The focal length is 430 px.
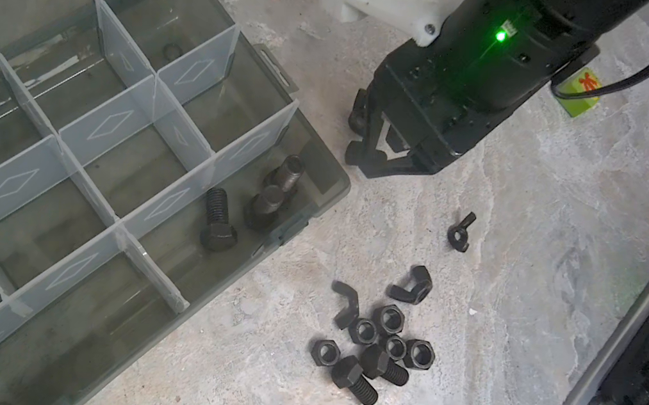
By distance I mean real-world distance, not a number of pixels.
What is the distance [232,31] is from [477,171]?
24.4 centimetres

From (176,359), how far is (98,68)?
0.214 meters

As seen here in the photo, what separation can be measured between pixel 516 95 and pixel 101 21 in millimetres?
260

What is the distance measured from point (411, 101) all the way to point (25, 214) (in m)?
0.256

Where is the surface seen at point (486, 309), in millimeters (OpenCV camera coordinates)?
(130, 87, 382)

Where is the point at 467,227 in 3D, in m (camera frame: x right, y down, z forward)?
(0.117, 0.024, 0.401)

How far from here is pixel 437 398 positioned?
339 millimetres

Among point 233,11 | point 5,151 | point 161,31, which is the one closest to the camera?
point 5,151

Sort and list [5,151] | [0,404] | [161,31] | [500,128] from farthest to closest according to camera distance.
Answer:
[500,128], [161,31], [5,151], [0,404]

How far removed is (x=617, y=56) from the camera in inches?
21.36

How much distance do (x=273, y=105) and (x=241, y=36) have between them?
50 mm

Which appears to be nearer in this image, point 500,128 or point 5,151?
point 5,151

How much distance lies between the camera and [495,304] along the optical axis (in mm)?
387

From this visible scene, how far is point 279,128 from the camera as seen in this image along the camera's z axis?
1.035 feet

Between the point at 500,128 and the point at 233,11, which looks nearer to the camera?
the point at 233,11

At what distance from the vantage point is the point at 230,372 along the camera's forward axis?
0.283 m

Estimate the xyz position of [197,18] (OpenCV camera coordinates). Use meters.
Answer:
(-0.101, -0.130, 0.340)

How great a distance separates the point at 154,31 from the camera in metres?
0.340

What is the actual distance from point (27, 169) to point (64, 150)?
27 mm

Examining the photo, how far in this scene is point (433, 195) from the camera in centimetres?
40.0

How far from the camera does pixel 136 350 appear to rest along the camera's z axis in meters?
0.236

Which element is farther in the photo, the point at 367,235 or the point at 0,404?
the point at 367,235

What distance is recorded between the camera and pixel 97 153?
11.44 inches
